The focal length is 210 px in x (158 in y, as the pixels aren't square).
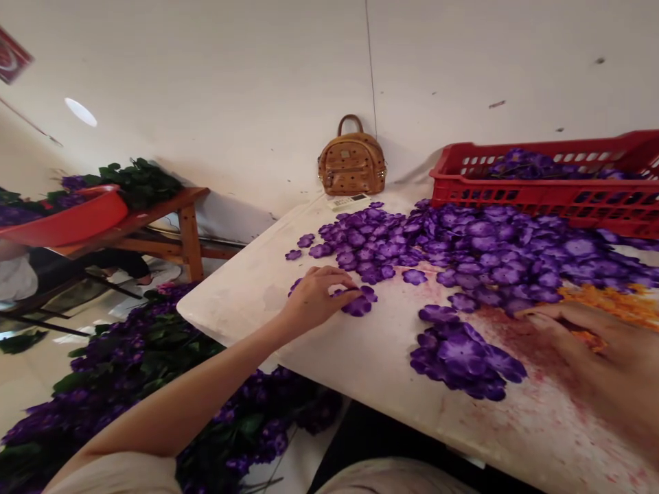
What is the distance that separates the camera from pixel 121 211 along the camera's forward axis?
102.8 centimetres

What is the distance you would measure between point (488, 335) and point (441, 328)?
0.198 ft

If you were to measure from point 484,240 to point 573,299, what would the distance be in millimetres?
148

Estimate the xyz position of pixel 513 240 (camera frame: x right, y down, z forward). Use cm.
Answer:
(29.7, -1.4, 33.7)

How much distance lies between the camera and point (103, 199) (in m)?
0.938

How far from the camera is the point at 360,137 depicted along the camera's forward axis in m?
0.582

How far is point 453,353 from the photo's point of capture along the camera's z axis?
0.242 meters

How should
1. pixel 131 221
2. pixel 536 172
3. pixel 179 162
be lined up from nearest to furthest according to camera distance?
pixel 536 172 → pixel 131 221 → pixel 179 162

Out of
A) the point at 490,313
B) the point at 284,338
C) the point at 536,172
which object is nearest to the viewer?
the point at 284,338

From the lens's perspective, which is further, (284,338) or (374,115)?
(374,115)

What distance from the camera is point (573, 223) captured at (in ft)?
1.185

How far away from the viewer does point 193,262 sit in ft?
4.358

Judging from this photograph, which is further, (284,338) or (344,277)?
(344,277)

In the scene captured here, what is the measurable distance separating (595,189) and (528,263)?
18.5 cm

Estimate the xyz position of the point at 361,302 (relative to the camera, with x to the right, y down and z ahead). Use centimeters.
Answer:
(5.2, 11.6, 33.9)

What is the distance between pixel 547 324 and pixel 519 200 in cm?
30.0

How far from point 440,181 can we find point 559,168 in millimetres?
213

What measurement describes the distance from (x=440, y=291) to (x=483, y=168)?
1.529ft

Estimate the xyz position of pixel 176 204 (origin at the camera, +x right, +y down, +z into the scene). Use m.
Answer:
(-0.802, -0.298, 1.139)

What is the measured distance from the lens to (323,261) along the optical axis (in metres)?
0.451

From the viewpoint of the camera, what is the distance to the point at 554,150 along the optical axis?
0.452 m

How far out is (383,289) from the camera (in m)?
0.367
